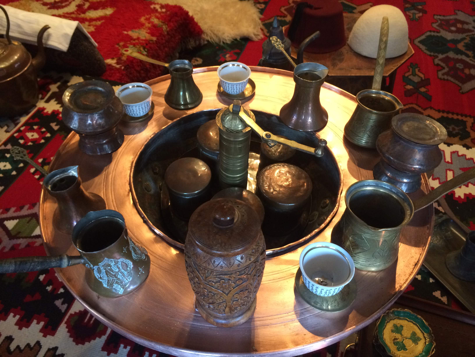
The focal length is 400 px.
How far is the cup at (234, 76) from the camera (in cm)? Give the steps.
Edge pixels: (217, 72), (251, 72)
Actual span ≈ 6.6 cm
Span in the image = 251 − 217 = 34 px
Depth = focal length × actual span ÷ span in the image = 400 × 6.6 ÷ 34 = 77.6 cm
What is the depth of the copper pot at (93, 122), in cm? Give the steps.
Edge pixels: (92, 79), (92, 154)
Actual span ≈ 12.5 cm
Span in the image = 154 − 79 = 75 px
Depth = focal length × actual span ÷ span in the image = 400 × 12.5 ÷ 75 = 66.7 cm
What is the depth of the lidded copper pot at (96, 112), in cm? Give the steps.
Edge pixels: (92, 80), (92, 154)
Actual span ≈ 12.5 cm
Span in the image = 154 − 80 = 74 px
Depth = focal length × actual span ÷ span in the image = 400 × 12.5 ÷ 74 = 67.6 cm
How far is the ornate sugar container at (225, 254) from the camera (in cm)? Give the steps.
Edge pixels: (225, 198), (225, 326)
Actual span ≈ 14.1 cm
Span in the image = 326 − 198 = 128 px
Depth = focal length × actual span ÷ span in the image = 400 × 14.1 ÷ 128 = 44.1 cm
